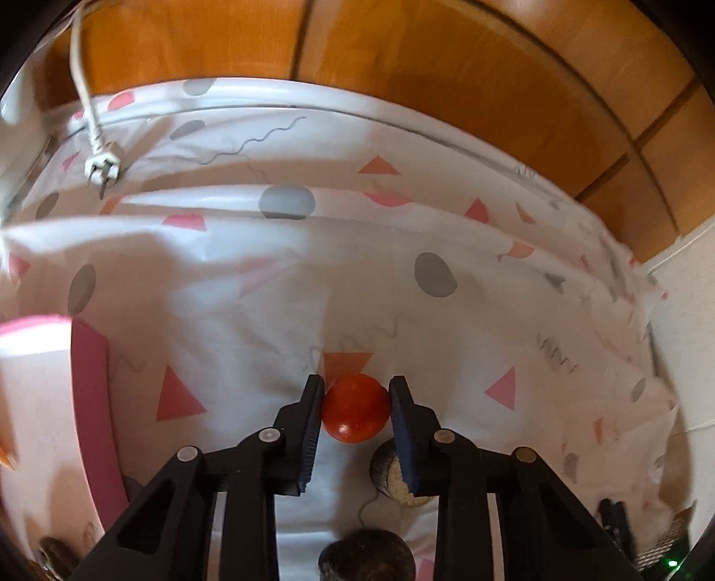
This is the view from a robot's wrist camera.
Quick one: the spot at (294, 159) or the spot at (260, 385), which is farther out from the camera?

spot at (294, 159)

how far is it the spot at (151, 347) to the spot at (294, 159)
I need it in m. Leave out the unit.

0.146

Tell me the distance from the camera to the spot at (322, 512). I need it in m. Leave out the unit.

0.103

